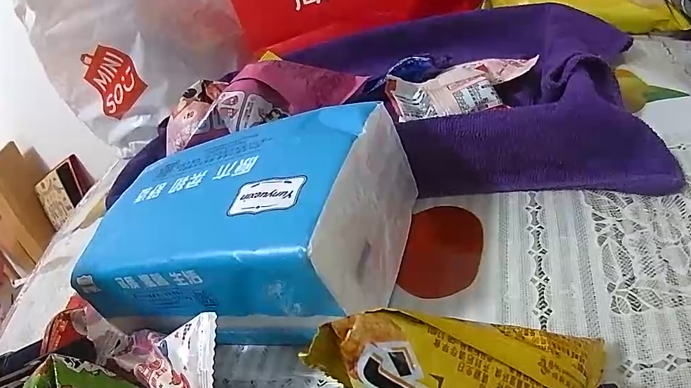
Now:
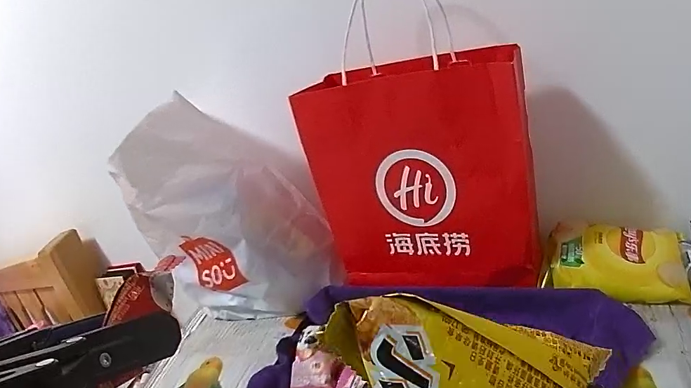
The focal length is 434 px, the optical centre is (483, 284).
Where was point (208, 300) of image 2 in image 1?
[116, 133]
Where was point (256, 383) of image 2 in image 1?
[130, 166]
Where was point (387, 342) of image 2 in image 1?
moved
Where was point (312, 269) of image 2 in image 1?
[218, 60]
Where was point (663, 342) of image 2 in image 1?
[645, 53]
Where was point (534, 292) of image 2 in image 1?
[469, 15]
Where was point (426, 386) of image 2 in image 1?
moved
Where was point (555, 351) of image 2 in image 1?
moved
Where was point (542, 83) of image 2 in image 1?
out of view
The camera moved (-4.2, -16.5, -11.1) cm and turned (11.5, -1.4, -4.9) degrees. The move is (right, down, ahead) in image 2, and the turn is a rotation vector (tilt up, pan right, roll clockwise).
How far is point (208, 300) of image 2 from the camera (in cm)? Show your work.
Same point in image 1: (116, 133)
Lens distortion: too large to triangulate
Estimated depth ≈ 51.3 cm
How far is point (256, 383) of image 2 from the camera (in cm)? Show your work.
Same point in image 1: (130, 166)
Lens distortion: too large to triangulate
Estimated depth ≈ 38.3 cm
